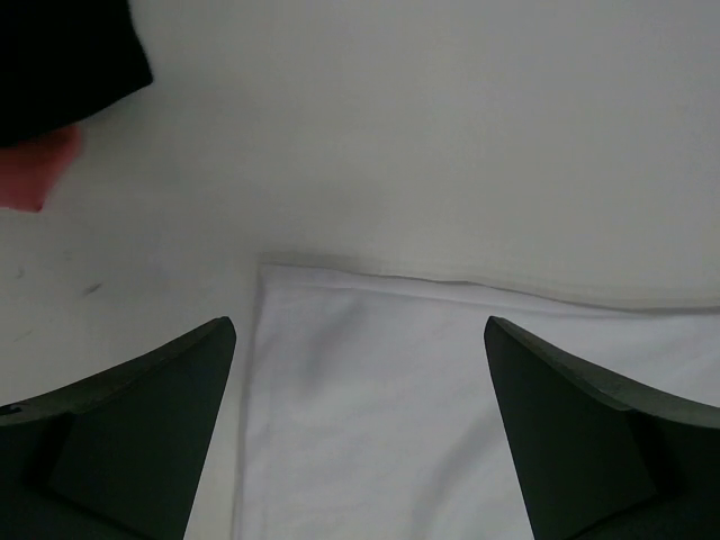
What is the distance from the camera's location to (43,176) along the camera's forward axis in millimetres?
174

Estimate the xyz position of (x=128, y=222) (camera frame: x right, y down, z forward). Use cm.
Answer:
(-10.4, -2.4, 19.5)

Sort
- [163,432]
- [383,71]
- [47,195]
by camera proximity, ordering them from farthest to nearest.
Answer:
[383,71] → [47,195] → [163,432]

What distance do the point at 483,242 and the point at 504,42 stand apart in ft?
0.352

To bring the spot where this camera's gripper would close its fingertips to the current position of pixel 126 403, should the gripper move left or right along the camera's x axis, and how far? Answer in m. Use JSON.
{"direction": "left", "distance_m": 0.044}

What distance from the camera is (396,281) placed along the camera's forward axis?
0.753 ft

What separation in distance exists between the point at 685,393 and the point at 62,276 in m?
0.365

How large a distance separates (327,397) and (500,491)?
121 mm

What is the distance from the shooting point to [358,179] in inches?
8.64

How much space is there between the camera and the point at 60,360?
19.3 centimetres

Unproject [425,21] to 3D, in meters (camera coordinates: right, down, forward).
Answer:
(0.032, -0.129, 0.221)

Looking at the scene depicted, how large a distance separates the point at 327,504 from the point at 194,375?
0.149 metres

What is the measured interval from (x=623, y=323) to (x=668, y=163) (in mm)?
102

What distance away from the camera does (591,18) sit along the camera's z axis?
0.247 metres

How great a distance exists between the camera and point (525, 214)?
245 millimetres

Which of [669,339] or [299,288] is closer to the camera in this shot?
[299,288]

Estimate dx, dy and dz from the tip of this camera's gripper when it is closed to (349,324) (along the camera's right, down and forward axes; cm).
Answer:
(-0.5, 0.7, 7.6)

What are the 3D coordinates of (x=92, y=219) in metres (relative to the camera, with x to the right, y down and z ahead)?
(-0.118, -0.025, 0.191)

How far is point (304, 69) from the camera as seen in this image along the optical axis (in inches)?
8.18

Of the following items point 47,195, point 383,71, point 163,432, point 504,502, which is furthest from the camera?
point 504,502

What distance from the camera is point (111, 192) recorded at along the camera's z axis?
0.630 feet

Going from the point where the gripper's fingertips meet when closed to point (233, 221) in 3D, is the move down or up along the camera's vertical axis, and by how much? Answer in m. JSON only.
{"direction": "up", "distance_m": 0.043}

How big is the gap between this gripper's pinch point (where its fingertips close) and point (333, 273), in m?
0.075

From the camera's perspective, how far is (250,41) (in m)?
0.201

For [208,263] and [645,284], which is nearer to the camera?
[208,263]

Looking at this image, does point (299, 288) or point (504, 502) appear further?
point (504, 502)

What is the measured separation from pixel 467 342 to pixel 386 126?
122 millimetres
